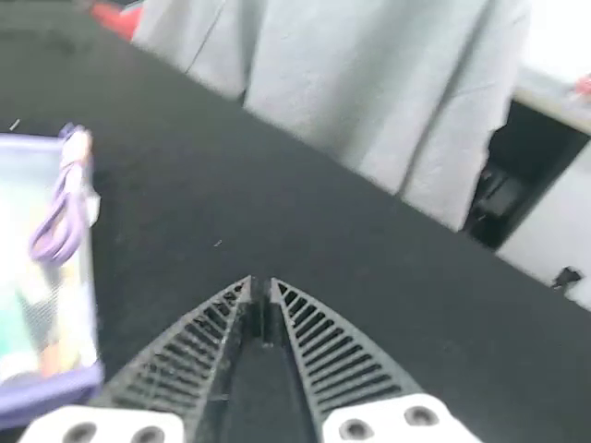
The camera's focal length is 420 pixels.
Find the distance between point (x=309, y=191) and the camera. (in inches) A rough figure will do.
I'd say 16in.
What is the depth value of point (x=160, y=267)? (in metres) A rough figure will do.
Maybe 0.28m.
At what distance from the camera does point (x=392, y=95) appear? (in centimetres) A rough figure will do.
I'd say 51cm.
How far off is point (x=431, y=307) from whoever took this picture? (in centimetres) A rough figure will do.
I'd say 33cm.
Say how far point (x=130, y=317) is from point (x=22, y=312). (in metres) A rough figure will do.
Around 0.06m.
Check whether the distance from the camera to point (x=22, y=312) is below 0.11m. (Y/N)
N.
